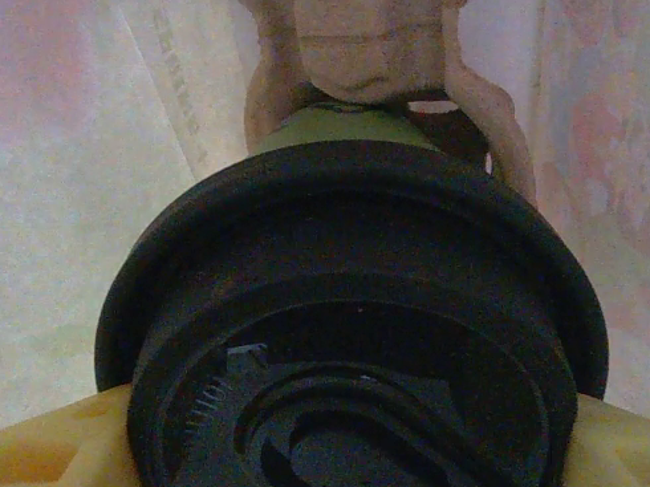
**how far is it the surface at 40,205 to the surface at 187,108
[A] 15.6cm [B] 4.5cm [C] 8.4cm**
[C] 8.4cm

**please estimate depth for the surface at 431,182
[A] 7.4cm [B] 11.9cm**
[A] 7.4cm

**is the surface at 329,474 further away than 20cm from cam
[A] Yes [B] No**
[B] No

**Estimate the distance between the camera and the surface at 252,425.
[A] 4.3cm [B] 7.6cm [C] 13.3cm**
[B] 7.6cm

